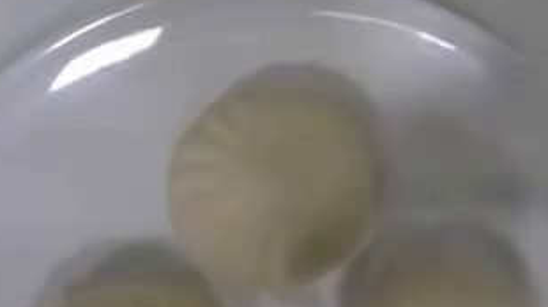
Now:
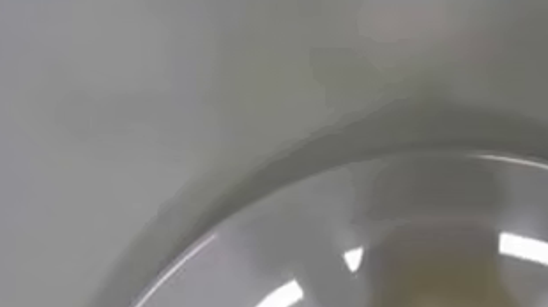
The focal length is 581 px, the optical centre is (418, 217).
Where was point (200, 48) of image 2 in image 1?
out of view
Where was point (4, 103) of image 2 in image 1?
out of view
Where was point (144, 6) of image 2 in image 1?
out of view
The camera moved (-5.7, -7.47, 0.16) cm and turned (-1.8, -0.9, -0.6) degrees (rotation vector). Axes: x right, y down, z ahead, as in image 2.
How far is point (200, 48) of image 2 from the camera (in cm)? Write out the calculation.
Same point in image 1: out of view, so can't triangulate
Depth by eye ≈ 23.4 cm
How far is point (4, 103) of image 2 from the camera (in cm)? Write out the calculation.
Same point in image 1: out of view, so can't triangulate
Depth by eye ≈ 22.6 cm
